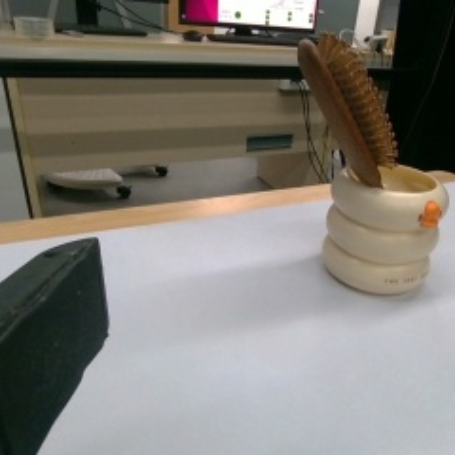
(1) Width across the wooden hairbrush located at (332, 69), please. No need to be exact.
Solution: approximately 4 cm
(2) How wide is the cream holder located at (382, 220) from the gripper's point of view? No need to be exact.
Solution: approximately 10 cm
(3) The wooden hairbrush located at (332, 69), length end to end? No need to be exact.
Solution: approximately 11 cm
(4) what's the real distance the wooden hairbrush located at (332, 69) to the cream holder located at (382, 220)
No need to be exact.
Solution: approximately 13 cm
